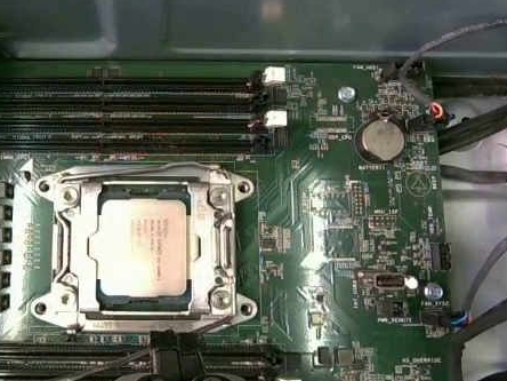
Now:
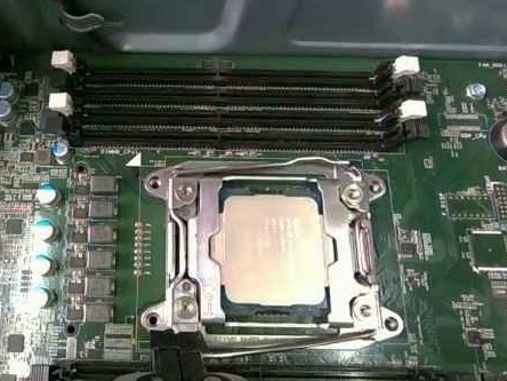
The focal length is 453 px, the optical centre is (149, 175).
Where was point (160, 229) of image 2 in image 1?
[48, 228]
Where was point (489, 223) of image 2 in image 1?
[343, 219]
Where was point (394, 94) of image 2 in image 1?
[262, 103]
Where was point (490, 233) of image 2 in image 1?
[342, 228]
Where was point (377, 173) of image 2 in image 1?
[248, 174]
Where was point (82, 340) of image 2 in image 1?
out of view
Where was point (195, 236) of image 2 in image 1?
[77, 236]
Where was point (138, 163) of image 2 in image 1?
[30, 168]
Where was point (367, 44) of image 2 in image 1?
[245, 50]
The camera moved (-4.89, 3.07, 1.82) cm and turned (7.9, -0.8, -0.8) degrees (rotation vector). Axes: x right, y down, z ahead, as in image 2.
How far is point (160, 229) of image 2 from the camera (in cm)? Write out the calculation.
In image 1: (48, 228)
Lens distortion: small
Corrected for the turn = (48, 228) rotated by (-7.9, 0.8, 0.8) degrees = (51, 291)
Disparity in x = 51 − 160 = -109 px
Pixels from centre = 51 − 149 = -98 px
Depth = (focal length × move right − pixels from centre × move ahead) ÷ disparity = (453 × (-4.89) − (-98) × 1.82) ÷ (-109) = (-2215.17 − (-178.36)) ÷ (-109) = -2036.81 ÷ (-109) = 18.7 cm
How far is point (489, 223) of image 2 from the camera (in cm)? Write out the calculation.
In image 1: (343, 219)
Lens distortion: too large to triangulate
Estimated depth ≈ 18.8 cm
